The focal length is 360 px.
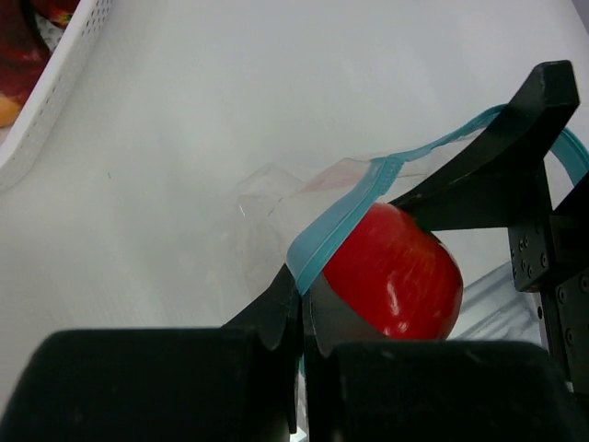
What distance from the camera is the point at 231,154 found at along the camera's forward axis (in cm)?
38.7

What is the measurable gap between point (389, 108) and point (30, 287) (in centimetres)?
42.8

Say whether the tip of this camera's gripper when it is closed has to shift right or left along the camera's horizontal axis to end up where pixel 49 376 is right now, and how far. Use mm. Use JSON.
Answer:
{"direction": "left", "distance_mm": 23}

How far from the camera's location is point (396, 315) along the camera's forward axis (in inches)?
5.44

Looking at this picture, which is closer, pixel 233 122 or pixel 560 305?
pixel 560 305

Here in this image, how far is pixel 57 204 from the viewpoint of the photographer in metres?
0.333

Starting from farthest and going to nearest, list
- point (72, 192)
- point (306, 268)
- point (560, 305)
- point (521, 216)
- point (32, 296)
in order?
point (72, 192), point (32, 296), point (521, 216), point (560, 305), point (306, 268)

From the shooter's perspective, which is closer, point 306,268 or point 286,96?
point 306,268

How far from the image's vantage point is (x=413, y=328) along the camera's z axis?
0.139 m

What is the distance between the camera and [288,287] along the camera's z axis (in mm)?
108

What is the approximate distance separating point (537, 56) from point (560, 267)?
1.780 feet

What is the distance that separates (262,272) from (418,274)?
246 millimetres

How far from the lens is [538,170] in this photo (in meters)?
0.156

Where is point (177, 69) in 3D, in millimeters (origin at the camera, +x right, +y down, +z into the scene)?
(-132, -164, 385)

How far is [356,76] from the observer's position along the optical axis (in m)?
0.444

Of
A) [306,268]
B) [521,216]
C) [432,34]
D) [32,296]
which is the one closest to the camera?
[306,268]

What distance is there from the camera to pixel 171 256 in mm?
354

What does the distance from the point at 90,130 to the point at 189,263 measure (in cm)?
16.4

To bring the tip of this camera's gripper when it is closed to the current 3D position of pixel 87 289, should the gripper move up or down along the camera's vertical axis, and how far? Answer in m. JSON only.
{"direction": "down", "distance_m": 0.044}

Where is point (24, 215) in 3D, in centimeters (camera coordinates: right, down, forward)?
(-25.1, -0.6, 32.5)

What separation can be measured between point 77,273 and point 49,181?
0.297ft

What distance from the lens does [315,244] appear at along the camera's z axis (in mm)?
123

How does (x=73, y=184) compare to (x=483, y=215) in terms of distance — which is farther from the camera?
(x=73, y=184)

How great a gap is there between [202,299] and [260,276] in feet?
0.203

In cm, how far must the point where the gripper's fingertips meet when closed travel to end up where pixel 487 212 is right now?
10.3

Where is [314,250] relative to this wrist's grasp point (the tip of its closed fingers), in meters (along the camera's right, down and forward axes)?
(0.004, -0.009, -0.029)

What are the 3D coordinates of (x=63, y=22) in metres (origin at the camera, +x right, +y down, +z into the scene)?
(-0.219, -0.185, 0.331)
